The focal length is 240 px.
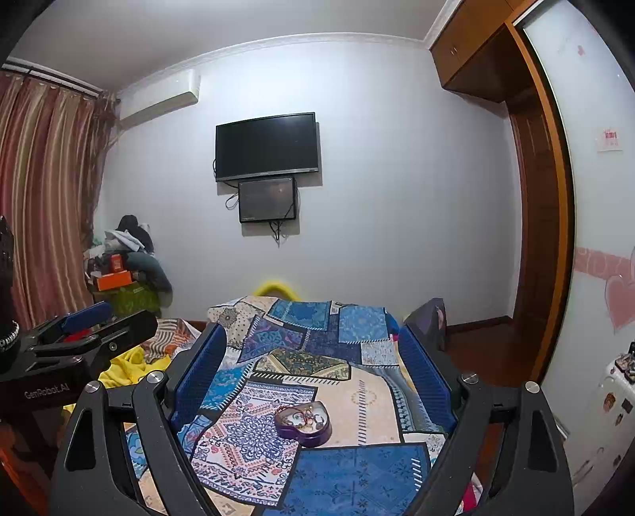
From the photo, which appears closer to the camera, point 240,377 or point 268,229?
point 240,377

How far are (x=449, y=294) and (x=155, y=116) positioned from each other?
2963 millimetres

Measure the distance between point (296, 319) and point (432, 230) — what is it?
1232 mm

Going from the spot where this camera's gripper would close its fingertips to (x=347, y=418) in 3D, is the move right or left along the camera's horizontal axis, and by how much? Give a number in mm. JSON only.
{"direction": "right", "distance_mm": 72}

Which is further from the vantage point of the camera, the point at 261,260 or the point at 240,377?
the point at 261,260

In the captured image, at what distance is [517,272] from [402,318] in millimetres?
1195

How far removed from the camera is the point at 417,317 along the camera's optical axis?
1582 millimetres

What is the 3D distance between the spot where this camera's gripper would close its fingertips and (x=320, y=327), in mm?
896

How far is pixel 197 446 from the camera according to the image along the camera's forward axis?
29.6cm

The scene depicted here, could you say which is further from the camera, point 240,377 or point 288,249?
point 288,249

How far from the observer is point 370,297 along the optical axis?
1750mm

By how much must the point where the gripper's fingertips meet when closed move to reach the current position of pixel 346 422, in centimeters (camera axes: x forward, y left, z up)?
(25.3, -6.8, -26.1)

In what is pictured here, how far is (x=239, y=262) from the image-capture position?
5.780ft

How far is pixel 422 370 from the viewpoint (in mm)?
98

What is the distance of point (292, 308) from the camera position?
3.622ft

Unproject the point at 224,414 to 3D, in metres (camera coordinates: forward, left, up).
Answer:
(0.402, 0.171, -0.304)

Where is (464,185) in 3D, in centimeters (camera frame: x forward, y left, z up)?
(155.8, -119.8, 59.9)

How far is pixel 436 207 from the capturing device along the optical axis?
5.270ft

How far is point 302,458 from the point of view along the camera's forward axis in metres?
0.304

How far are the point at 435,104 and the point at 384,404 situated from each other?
204.7cm

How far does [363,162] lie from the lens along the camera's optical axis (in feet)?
5.206

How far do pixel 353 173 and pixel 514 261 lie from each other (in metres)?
1.640

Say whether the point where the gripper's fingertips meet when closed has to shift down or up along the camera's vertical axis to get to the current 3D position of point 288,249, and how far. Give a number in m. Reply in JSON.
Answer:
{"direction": "up", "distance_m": 0.129}

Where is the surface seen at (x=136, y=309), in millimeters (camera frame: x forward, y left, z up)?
(1486, 1293, -353)

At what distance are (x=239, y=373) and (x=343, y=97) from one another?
5.966 feet
